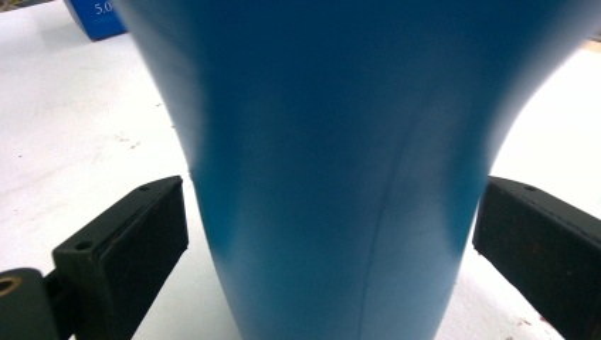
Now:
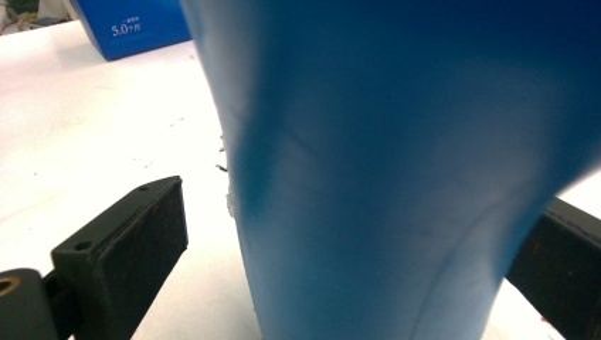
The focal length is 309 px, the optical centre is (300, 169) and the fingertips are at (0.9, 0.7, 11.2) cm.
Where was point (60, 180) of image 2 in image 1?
[46, 162]
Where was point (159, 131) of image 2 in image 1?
[146, 111]
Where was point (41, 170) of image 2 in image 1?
[26, 152]
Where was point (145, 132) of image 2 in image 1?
[132, 113]
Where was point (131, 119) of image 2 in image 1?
[117, 100]
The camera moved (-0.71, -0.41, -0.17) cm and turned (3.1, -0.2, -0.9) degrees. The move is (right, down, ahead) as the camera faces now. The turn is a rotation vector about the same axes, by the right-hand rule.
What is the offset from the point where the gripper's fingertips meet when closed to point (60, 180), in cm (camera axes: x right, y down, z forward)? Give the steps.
Match in image 1: (46, 162)
Lens distortion: small
Without the rotation = (46, 162) rotated by (-3.1, 0.2, 0.9) degrees = (48, 175)
Parallax in x = 48 - 60 = -12 px
Pixels from centre = 48 - 300 = -252 px
Depth = (focal length × move right - pixels from centre × move ahead) / parallax = (309 × (-0.71) - (-252) × (-0.17)) / (-12) = (-219.39 - 42.84) / (-12) = -262.23 / (-12) = 21.9 cm
Right of the camera ≈ -17.2 cm
Down from the camera ≈ 0.8 cm
From the fingertips = (right, down, depth) - fingertips = (-17.2, 0.8, 21.9) - (0.9, 0.7, 11.2) = (-18.1, 0.1, 10.7) cm
Between the fingers? no
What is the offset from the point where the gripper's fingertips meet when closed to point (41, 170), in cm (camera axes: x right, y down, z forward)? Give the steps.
Match in image 1: (26, 152)
Lens distortion: small, but there's too little parallax to triangulate reliably
Depth ≈ 22.3 cm
Right of the camera = (x - centre x) × depth / focal length = (41 - 300) × 22.3 / 309 = -18.7 cm
Down from the camera = (y - centre y) × depth / focal length = (170 - 169) × 22.3 / 309 = 0.1 cm
From the fingertips = (right, down, depth) - fingertips = (-18.7, 0.1, 22.3) - (0.9, 0.7, 11.2) = (-19.6, -0.6, 11.1) cm
Between the fingers? no
